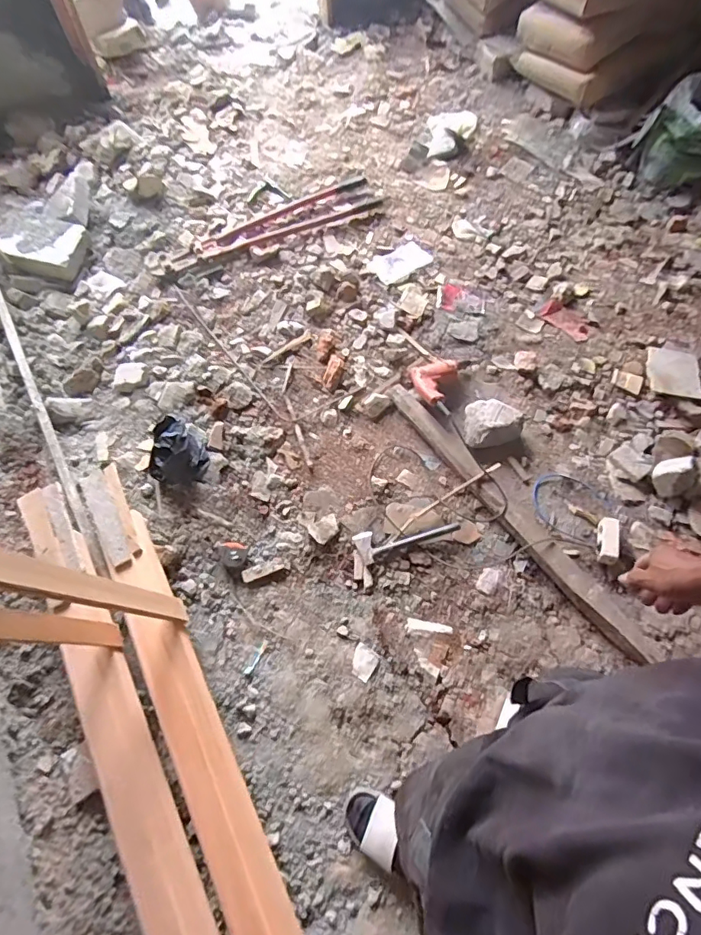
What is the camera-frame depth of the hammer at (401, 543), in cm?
138.7
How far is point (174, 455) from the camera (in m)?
1.343
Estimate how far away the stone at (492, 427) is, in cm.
150.3
